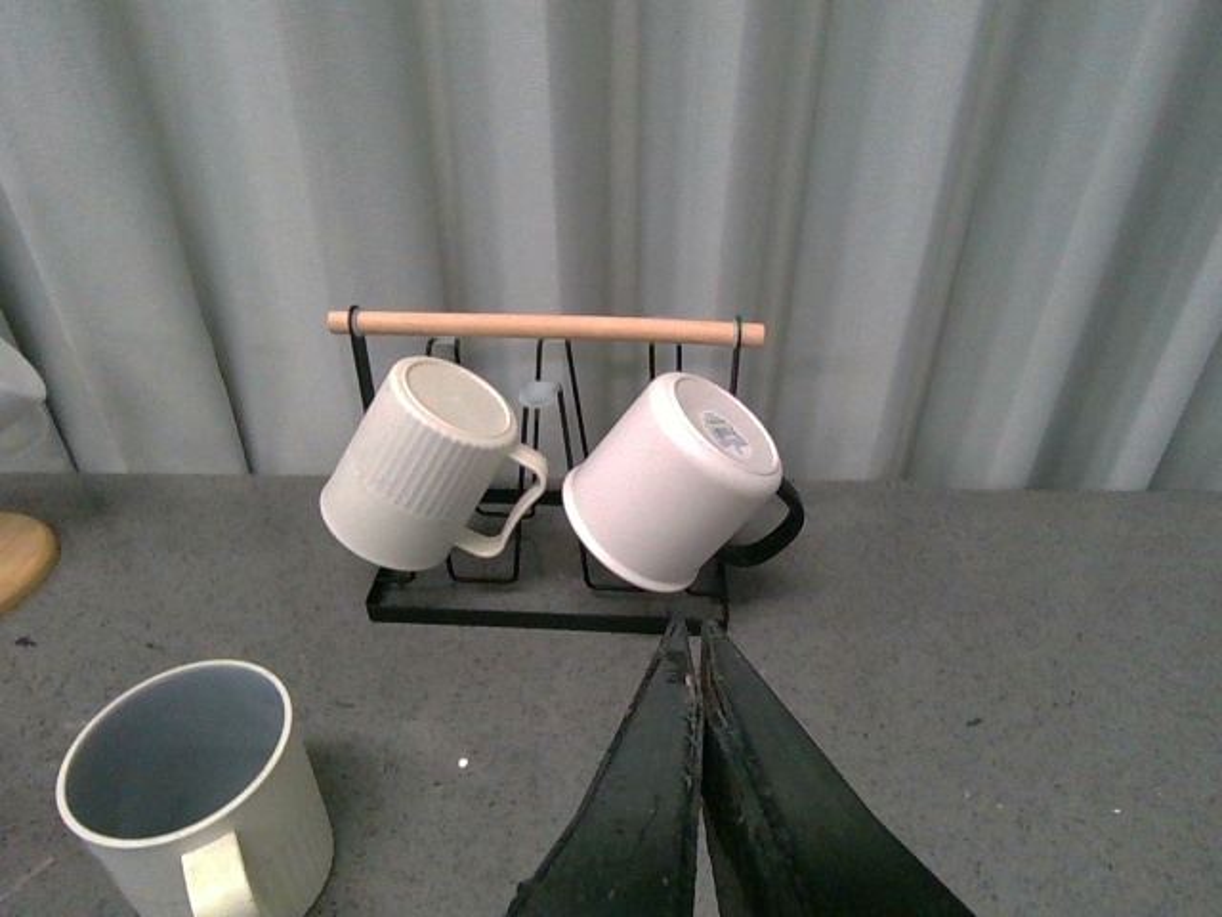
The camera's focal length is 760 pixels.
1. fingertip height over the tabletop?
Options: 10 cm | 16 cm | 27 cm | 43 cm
27 cm
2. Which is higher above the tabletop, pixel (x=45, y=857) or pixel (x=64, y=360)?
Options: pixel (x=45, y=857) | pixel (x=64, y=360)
pixel (x=64, y=360)
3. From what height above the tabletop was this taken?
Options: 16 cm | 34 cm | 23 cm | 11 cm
34 cm
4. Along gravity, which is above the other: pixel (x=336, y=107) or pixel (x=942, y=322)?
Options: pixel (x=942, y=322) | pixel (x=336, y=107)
pixel (x=336, y=107)
